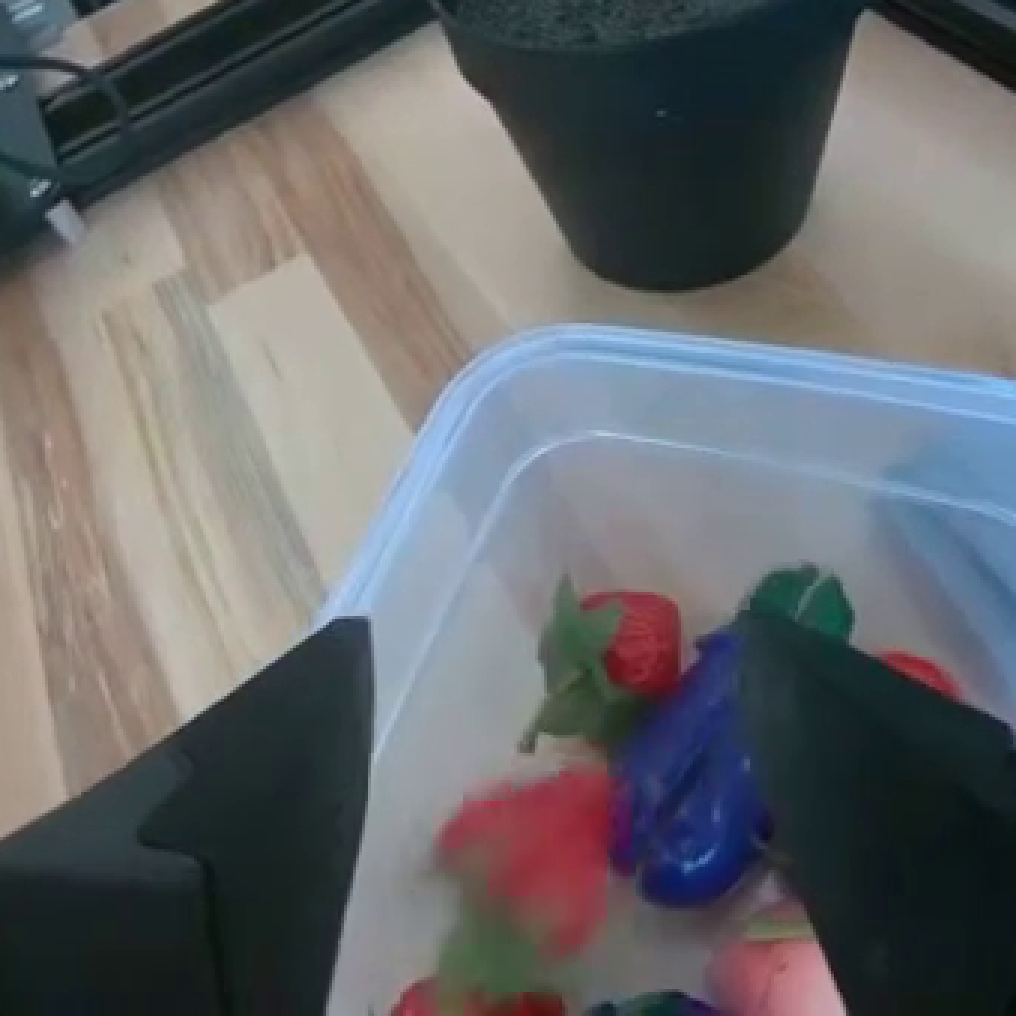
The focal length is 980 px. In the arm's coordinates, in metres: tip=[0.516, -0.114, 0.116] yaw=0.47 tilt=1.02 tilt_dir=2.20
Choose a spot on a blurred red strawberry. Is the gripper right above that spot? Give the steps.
Blurred red strawberry: at (530, 835)
Spot straight below the gripper: (651, 874)
Error right in the picture ≈ -0.024 m
Error up in the picture ≈ 0.010 m
Picture right, in the arm's axes = (cos(yaw), sin(yaw)) = (cos(0.47), sin(0.47)) = (0.892, 0.453)
Picture up, in the arm's axes = (-sin(yaw), cos(yaw)) = (-0.453, 0.892)
Move = error right × picture right + error up × picture up = -0.024 × (0.892, 0.453) + 0.010 × (-0.453, 0.892) = (-0.026, -0.002) m
New position = tip + move = (0.516, -0.114) + (-0.026, -0.002) = (0.490, -0.116) m
Distance to move = √((-0.026)² + (-0.002)²) = 0.026 m
Lined up (within 0.02 m)? 0.026 ≥ 0.02, so no
